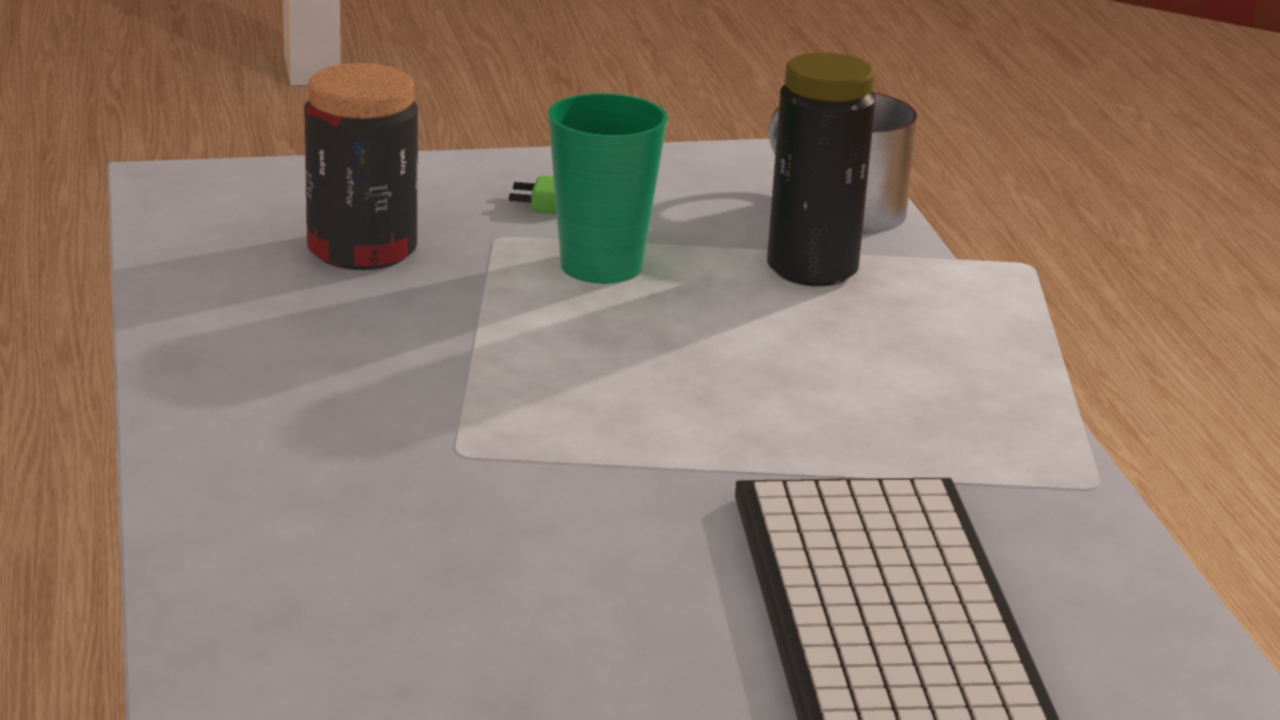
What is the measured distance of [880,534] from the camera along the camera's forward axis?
133.2 cm

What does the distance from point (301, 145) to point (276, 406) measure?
2286 mm

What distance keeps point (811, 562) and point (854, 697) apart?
0.13 meters

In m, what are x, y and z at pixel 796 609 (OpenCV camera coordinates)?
(0.083, 0.133, 1.259)

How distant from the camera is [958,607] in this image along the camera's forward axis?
1.27m

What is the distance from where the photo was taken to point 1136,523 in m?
1.39

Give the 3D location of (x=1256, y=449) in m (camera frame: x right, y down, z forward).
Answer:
(0.773, 0.112, 2.961)

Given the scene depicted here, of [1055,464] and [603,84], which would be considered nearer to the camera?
[1055,464]

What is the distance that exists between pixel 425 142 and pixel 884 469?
2394mm

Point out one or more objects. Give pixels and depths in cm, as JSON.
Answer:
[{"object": "cup", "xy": [604, 182], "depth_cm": 160.2}]

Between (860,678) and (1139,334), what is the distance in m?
2.12

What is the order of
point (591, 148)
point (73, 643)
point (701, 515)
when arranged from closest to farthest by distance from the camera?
point (701, 515)
point (591, 148)
point (73, 643)

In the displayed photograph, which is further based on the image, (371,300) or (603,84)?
(603,84)

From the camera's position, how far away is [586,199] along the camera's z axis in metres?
1.61

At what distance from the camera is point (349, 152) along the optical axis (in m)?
1.60

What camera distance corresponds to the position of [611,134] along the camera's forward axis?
1664mm

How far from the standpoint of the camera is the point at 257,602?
1.27 m

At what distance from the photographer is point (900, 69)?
4144mm
